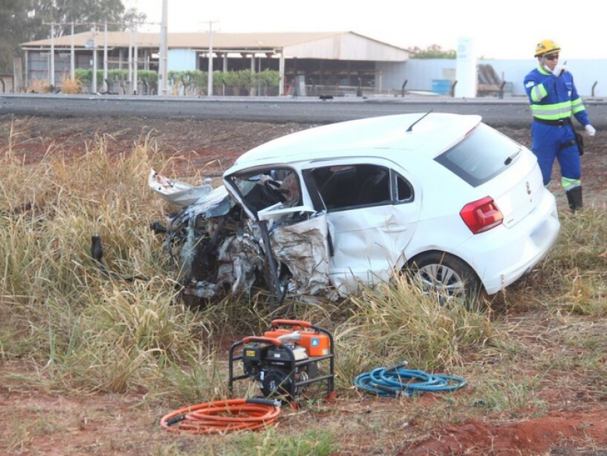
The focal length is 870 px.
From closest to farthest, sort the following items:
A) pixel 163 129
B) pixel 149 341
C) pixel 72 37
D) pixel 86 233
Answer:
1. pixel 149 341
2. pixel 86 233
3. pixel 163 129
4. pixel 72 37

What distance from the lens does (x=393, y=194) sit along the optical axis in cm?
717

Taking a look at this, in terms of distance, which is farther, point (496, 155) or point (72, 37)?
point (72, 37)

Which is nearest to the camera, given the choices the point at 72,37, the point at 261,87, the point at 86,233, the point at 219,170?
the point at 86,233

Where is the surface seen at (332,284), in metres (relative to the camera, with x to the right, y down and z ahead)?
(0.24, 0.47, 7.29)

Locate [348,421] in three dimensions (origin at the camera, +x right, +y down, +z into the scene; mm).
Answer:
(256, 1105, 5001)

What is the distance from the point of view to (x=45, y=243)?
29.1ft

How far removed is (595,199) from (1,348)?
8.02 m

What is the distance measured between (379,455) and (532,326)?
9.79 ft

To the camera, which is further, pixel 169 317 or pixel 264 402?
pixel 169 317

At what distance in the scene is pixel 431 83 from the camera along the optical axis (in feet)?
203

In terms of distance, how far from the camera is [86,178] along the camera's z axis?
34.1 feet

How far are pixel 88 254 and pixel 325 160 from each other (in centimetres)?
274

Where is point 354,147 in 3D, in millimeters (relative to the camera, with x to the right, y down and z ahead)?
(429, -674, 7339)

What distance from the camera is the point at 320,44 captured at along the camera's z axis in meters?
63.5

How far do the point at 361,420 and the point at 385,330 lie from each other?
1556 mm

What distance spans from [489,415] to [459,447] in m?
0.61

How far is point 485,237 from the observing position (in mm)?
6836

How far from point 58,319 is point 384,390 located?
3.50m

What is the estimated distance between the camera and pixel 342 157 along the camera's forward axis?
7.30 metres

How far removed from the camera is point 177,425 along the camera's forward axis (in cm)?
505

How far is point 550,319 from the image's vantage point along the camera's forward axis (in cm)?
703

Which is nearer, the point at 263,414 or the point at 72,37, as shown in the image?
the point at 263,414
